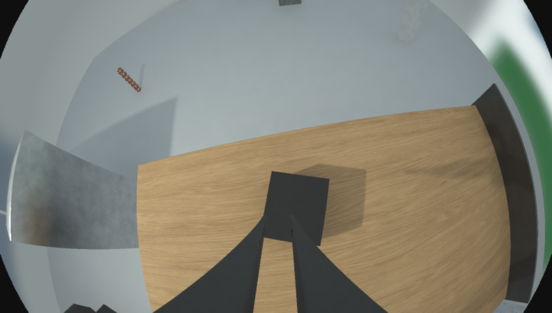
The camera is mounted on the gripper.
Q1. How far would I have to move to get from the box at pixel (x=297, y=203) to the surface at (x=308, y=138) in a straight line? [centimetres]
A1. 14.0 cm

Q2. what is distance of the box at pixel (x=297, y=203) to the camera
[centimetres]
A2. 24.2 cm or so.

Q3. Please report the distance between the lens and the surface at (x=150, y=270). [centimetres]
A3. Around 27.5 cm.

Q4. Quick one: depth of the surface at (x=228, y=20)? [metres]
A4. It's 1.845 m away.

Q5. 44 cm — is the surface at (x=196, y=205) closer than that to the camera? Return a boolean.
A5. True

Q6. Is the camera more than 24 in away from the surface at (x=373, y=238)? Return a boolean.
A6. False

